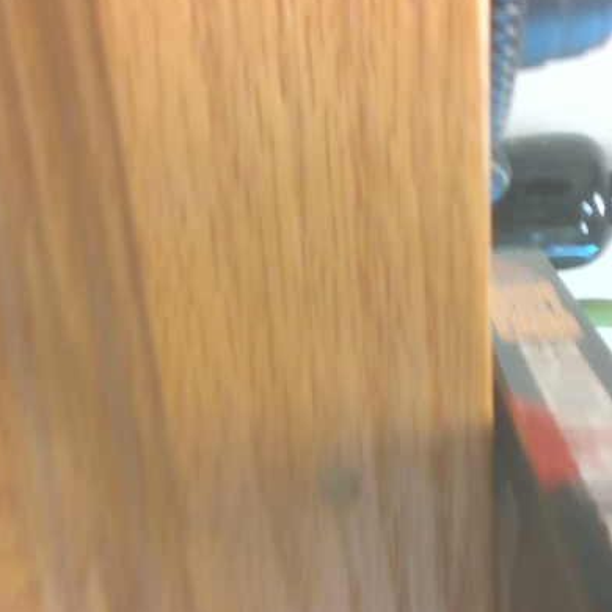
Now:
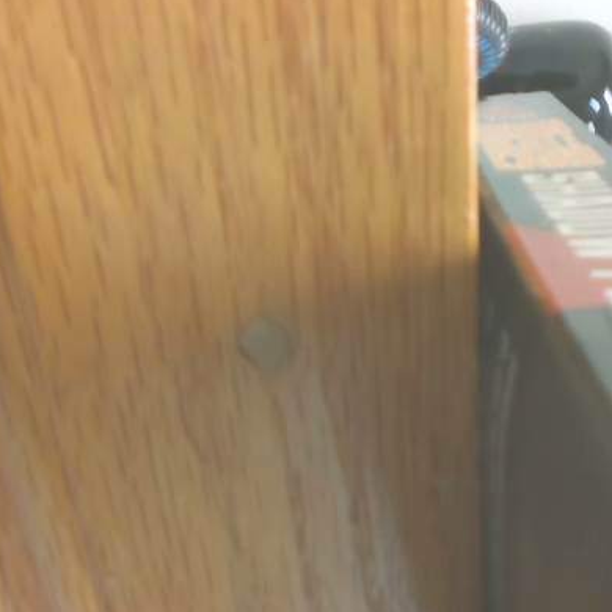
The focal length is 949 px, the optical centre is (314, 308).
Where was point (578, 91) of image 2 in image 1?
[571, 196]
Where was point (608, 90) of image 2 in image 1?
[598, 194]
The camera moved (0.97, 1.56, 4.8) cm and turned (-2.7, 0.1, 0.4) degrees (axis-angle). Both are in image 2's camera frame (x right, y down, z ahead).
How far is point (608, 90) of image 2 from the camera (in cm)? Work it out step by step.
Same point in image 1: (598, 194)
Lens distortion: small
With the camera's turn undone = (598, 194) rotated by (2.7, -0.1, -0.4) degrees = (597, 146)
Disparity in y = 146 − 90 = 56 px
Pixels from centre = 146 − 308 = -162 px
Depth = (focal length × move down − pixels from centre × move ahead) / disparity = (949 × 1.56 − (-162) × 4.8) / 56 = (1480.44 − (-777.6)) / 56 = 2258.04 / 56 = 40.3 cm
